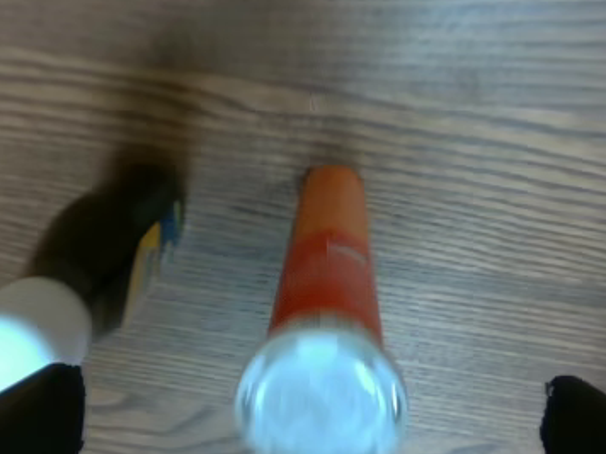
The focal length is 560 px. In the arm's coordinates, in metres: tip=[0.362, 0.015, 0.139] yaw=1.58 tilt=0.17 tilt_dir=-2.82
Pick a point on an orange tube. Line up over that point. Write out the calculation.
Orange tube: pixel (327, 281)
Spot straight below the gripper: (309, 367)
Gap right in the picture: about 0.002 m
Gap up in the picture: about 0.005 m
Picture right, in the arm's axes = (cos(yaw), sin(yaw)) = (cos(1.58), sin(1.58)) = (-0.009, 1.000)
Picture up, in the arm's axes = (-sin(yaw), cos(yaw)) = (-1.000, -0.009)
Move = gap right * picture right + gap up * picture up = 0.002 * (-0.009, 1.000) + 0.005 * (-1.000, -0.009) = (-0.005, 0.002) m
Target = tip + move = (0.362, 0.015) + (-0.005, 0.002) = (0.357, 0.017) m
Length of the move = sqrt((-0.005)^2 + 0.002^2) = 0.005 m
Lined up already (within 0.02 m)? 0.005 < 0.02, so yes
